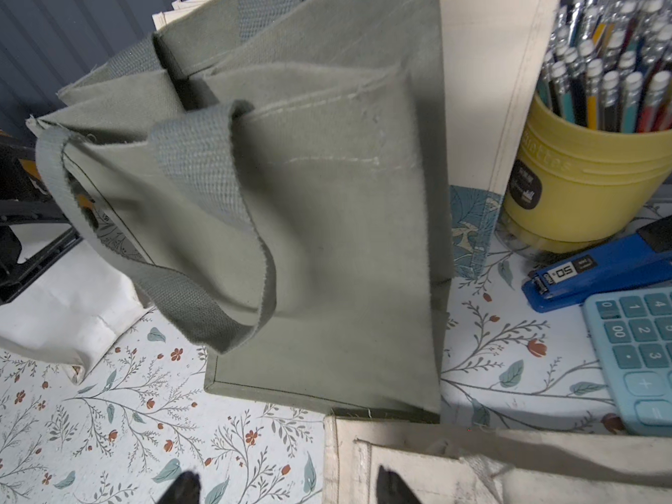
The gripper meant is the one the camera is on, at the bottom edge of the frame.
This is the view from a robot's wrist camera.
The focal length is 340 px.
**Q: lateral offset of the blue stapler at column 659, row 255 from the end effector's fingertips.
[A] left 12.7 in
[B] right 12.7 in**
B

**how far is the bag at column 303, row 149 away from the gripper tips
[A] 5.4 in
[B] 10.8 in
[C] 3.9 in
[D] 7.7 in**
C

**Move the end effector until it points at the yellow pencil cup — how far in each direction, sideways and vertical?
[A] left 9.0 in and down 1.9 in
[B] right 9.0 in and up 1.9 in
[C] right 9.0 in and down 1.9 in
[D] left 9.0 in and up 1.9 in**
B

**what depth is the yellow pencil cup at
[A] 7.5 in
[B] 5.3 in
[C] 10.4 in
[D] 14.6 in**
C

**how far do I still have to push forward to be even with the blue stapler
[A] 4.6 in
[B] 8.7 in**
B

